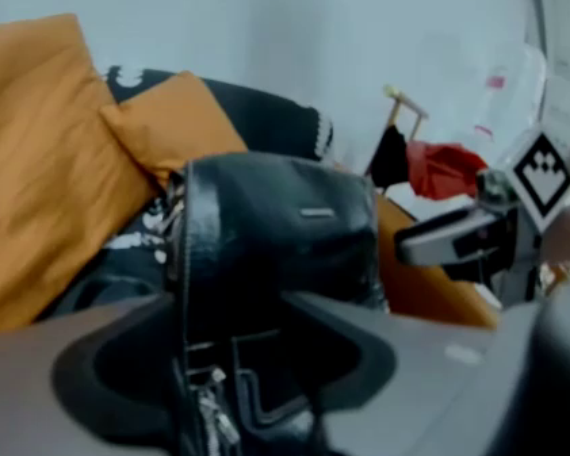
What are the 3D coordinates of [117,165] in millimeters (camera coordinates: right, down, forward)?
(-230, -83, 212)

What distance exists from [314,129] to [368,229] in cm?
34.6

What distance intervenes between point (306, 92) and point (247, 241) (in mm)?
483

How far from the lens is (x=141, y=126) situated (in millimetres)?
202

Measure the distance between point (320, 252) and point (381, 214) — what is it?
11.81 inches

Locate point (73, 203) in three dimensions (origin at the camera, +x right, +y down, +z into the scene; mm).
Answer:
(-245, -20, 158)

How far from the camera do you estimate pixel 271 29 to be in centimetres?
31.9

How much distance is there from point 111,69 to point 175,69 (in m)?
0.13

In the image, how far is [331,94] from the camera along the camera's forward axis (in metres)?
0.49

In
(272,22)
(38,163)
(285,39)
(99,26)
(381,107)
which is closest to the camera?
(38,163)

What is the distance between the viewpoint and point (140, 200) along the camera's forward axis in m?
0.27

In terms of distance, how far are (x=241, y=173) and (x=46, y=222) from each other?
0.22 meters

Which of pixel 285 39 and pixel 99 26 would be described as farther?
pixel 285 39

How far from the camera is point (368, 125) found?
0.63 metres

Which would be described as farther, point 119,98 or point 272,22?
point 272,22

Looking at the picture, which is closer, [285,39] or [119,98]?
[119,98]

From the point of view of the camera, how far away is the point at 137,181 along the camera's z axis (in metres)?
0.25

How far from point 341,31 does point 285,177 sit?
0.51 m

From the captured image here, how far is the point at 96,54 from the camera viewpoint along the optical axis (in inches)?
7.47

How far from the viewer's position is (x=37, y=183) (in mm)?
107

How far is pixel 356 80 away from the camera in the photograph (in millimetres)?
495

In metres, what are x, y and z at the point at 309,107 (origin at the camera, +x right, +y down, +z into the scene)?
(0.073, -0.294, 0.464)

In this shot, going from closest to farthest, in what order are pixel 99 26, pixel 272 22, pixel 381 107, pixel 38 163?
1. pixel 38 163
2. pixel 99 26
3. pixel 272 22
4. pixel 381 107
